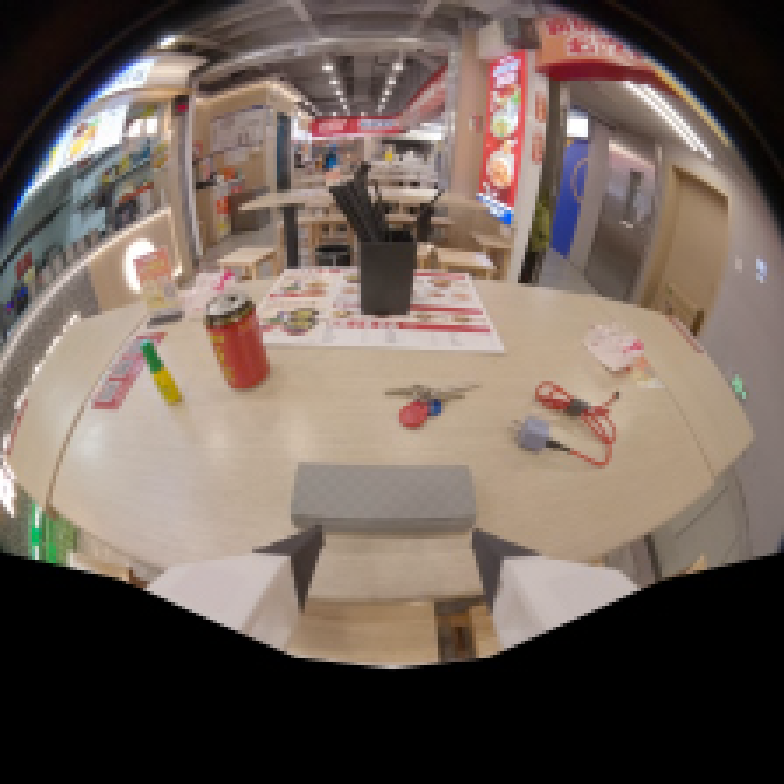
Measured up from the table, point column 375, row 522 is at 2.2cm.
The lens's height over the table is 25.9cm.
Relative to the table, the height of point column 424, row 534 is 0.0cm.
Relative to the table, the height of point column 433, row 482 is 2.7cm.
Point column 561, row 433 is 0.0cm above the table.
